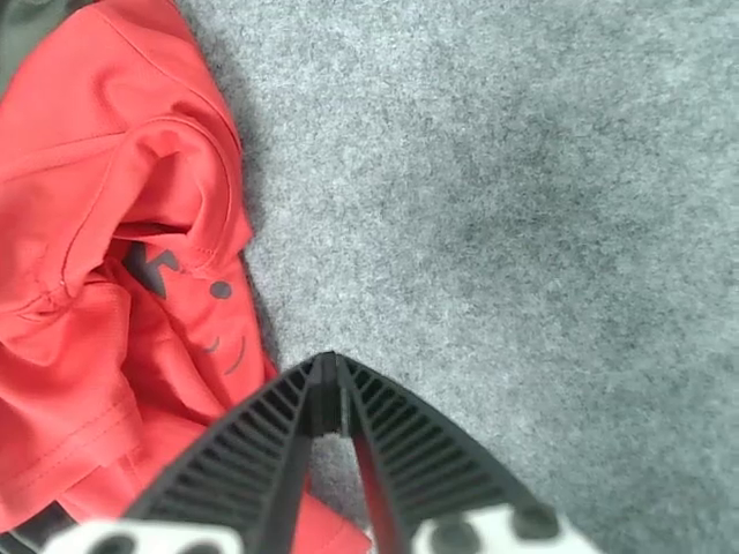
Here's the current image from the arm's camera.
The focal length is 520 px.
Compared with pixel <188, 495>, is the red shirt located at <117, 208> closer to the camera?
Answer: no
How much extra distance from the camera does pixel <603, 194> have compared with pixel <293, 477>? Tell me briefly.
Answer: Depth difference is 12.6 cm.
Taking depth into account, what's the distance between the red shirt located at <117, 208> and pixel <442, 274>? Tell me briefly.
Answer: Just about 13.3 cm.
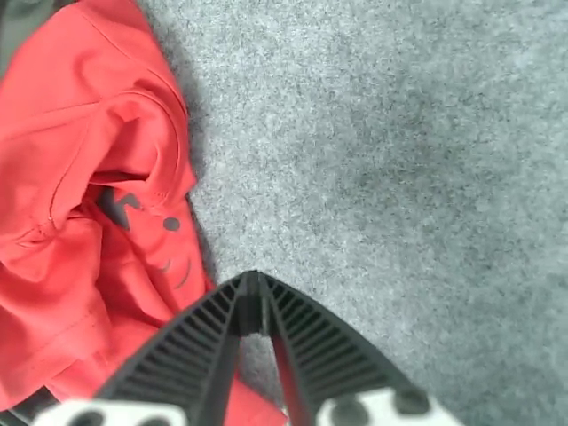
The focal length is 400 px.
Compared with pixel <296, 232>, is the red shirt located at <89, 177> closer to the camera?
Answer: yes
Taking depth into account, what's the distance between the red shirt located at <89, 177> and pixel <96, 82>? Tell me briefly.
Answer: Just about 6.0 cm.
